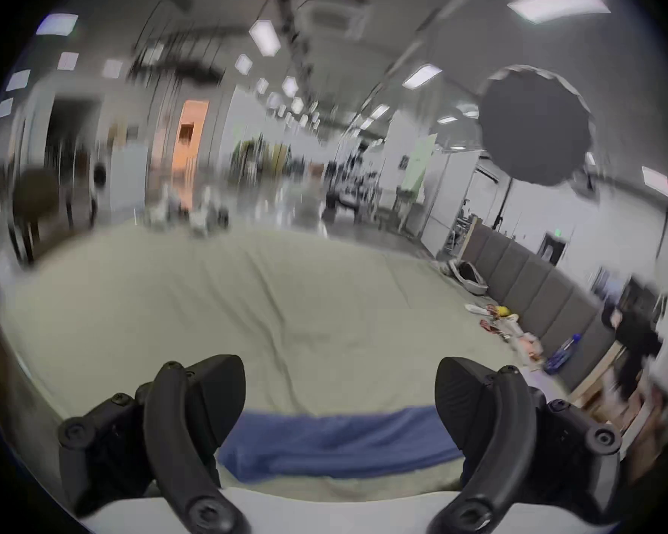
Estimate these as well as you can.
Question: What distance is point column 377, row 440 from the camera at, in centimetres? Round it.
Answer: Maybe 29 cm.

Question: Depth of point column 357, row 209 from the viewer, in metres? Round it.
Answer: It's about 4.23 m away.

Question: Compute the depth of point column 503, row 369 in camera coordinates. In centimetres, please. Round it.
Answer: The camera is 6 cm from point column 503, row 369.

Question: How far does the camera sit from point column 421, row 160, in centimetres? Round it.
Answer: Somewhere near 372 cm.

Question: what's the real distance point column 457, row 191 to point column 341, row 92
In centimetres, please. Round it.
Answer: Best guess: 594 cm.

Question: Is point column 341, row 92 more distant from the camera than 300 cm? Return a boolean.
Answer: True

